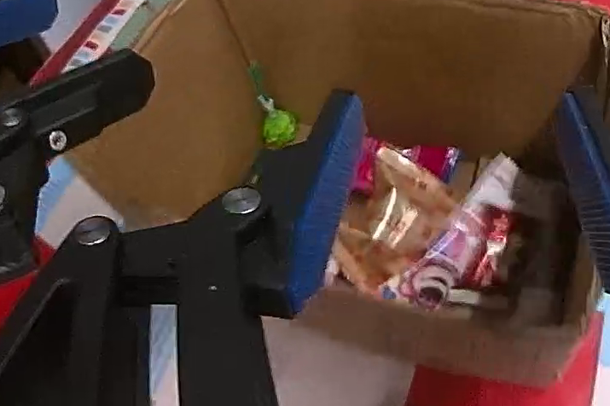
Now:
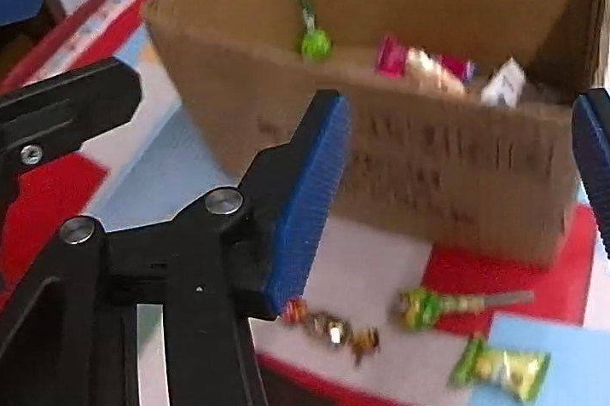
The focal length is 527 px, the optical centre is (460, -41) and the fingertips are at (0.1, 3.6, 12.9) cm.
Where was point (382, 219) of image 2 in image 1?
[362, 337]
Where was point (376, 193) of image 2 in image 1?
[355, 305]
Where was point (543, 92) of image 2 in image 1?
[539, 185]
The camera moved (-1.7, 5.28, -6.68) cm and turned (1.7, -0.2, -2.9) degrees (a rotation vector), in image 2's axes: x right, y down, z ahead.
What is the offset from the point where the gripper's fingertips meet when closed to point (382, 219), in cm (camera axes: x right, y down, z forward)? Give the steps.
Same point in image 1: (362, 337)
Lens distortion: too large to triangulate
Depth ≈ 27.8 cm
Right of the camera ≈ -4.5 cm
Down from the camera ≈ 15.2 cm
Offset = (right, down, depth) - fingertips = (-4.5, 15.2, 27.8) - (0.1, 3.6, 12.9) = (-4.6, 11.6, 14.9) cm
Would closing now pinch that exact spot? no
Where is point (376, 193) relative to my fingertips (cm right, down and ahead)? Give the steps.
Same point in image 1: (355, 305)
Lens distortion: too large to triangulate
Depth ≈ 25.7 cm
Right of the camera ≈ -4.4 cm
Down from the camera ≈ 12.4 cm
Offset = (right, down, depth) - fingertips = (-4.4, 12.4, 25.7) - (0.1, 3.6, 12.9) = (-4.5, 8.8, 12.8) cm
Would closing now pinch that exact spot? no
